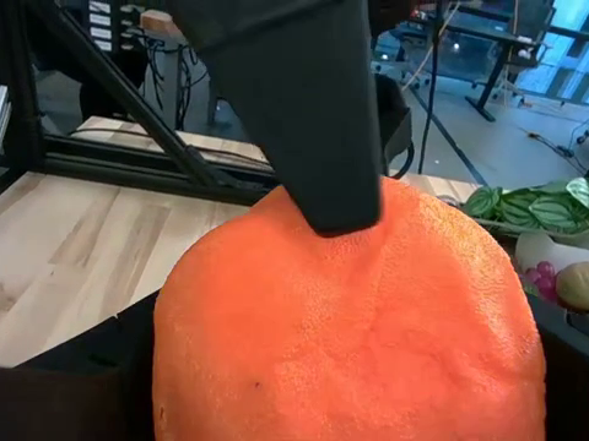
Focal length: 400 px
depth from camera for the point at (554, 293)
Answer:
41.8 centimeters
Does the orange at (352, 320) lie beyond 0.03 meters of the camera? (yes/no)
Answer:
Yes
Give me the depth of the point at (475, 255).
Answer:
6.8 centimeters
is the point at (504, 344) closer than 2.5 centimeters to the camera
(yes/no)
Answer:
No
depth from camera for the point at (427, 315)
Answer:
6.3 centimeters
